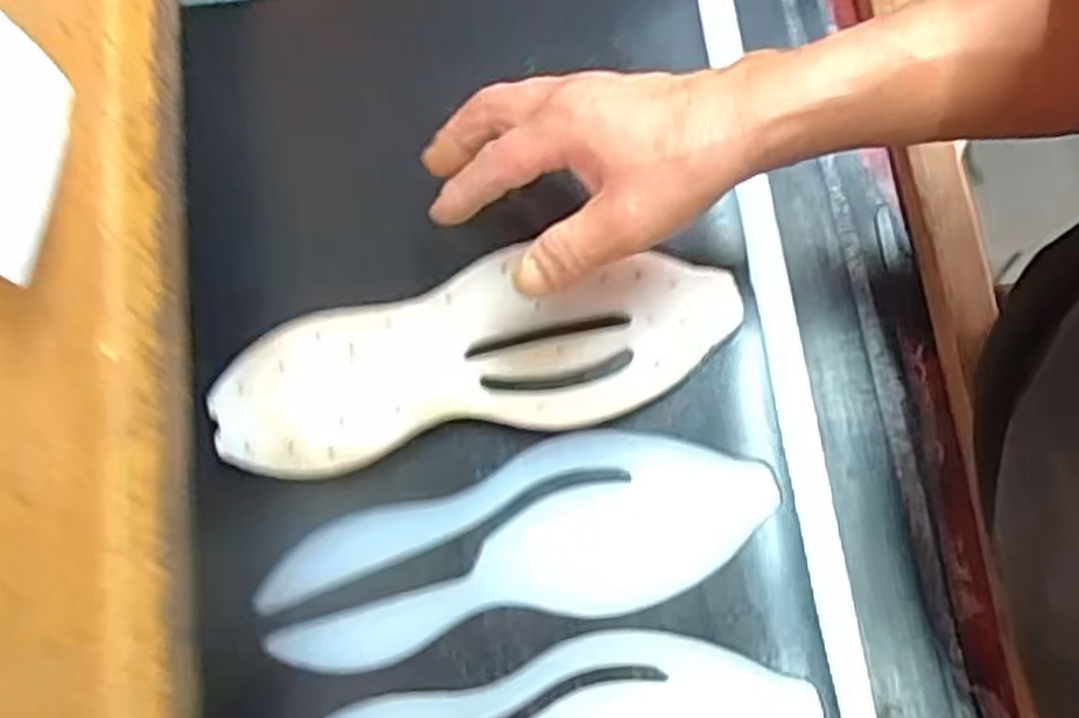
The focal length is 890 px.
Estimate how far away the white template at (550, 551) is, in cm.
47.6
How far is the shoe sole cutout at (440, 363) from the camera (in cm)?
47.9
